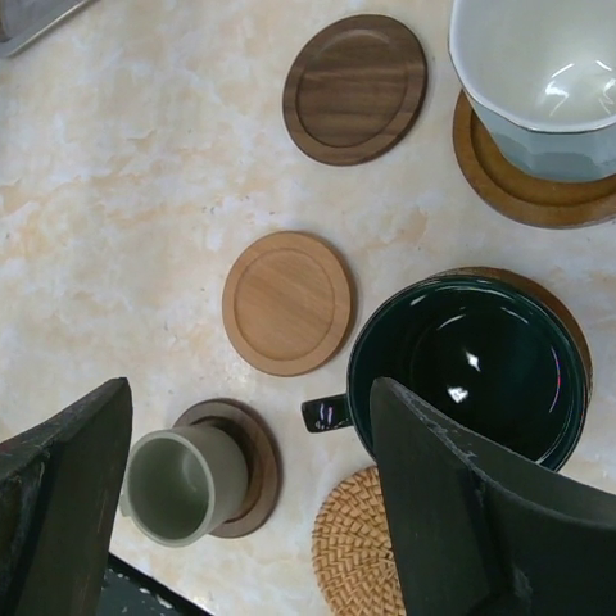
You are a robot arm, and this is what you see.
Measured against the claw, the dark teal cup at (x=475, y=336) lies right.
The approach depth from the fingertips to the dark teal cup at (x=475, y=336) is about 95 mm.
